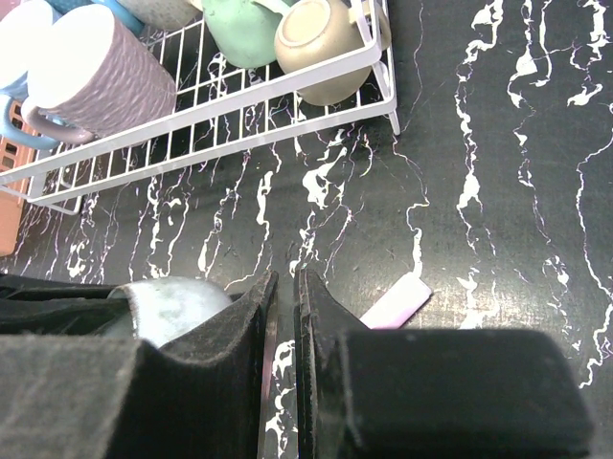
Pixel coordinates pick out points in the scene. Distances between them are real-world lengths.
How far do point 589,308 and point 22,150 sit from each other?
667mm

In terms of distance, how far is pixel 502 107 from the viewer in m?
0.29

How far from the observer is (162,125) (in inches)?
10.92

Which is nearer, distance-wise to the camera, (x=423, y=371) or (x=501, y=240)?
(x=423, y=371)

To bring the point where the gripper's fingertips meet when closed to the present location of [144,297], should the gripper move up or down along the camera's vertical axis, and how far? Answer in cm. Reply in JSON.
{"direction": "down", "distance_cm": 2.8}

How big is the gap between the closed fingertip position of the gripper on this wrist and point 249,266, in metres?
0.20

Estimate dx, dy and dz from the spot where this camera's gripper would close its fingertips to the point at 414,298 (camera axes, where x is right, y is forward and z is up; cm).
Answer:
(8.3, 11.4, -2.9)

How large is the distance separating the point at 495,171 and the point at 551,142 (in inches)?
1.65

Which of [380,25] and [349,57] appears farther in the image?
[380,25]

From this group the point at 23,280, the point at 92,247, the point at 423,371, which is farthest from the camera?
the point at 92,247

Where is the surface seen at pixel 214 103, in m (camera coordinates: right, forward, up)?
(-0.063, 0.255, 0.088)

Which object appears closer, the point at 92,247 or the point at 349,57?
the point at 349,57

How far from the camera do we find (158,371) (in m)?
0.04

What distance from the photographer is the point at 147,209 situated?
1.347ft

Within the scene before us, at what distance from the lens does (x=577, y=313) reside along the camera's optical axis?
23.4 centimetres

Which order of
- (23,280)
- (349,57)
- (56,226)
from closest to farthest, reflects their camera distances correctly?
(349,57), (23,280), (56,226)

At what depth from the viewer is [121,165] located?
17.70 inches

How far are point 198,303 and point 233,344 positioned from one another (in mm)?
202

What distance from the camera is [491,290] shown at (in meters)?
0.26

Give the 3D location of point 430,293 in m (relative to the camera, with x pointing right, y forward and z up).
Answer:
(0.086, 0.263, -0.042)

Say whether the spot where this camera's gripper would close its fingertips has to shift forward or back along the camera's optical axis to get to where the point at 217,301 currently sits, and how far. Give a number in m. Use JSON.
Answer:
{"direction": "forward", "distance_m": 0.124}

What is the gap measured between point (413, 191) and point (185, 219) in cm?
22.7

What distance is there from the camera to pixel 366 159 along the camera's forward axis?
0.32 meters

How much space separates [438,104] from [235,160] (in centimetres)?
19.7

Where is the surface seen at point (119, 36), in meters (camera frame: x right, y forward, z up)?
(-0.154, 0.306, 0.161)

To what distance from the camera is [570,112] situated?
10.51 inches

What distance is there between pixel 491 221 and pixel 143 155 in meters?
0.38
